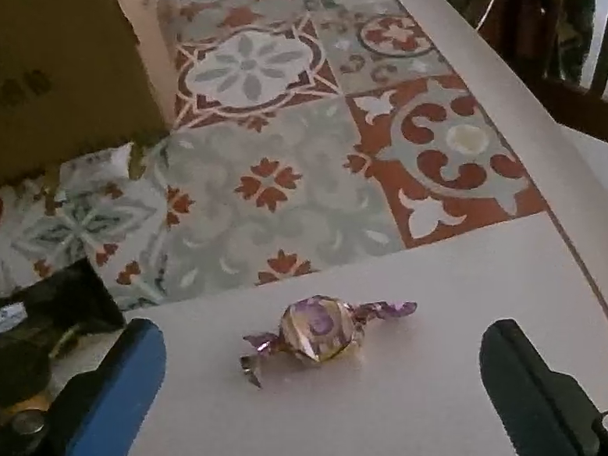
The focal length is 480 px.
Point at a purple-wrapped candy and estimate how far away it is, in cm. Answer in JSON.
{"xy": [317, 327], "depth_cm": 14.0}
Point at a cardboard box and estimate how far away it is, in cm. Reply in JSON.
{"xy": [1, 41], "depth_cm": 16.7}
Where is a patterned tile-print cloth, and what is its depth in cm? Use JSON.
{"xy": [325, 140], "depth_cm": 21.9}
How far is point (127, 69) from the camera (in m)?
0.20
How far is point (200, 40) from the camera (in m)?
0.30
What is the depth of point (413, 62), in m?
0.25
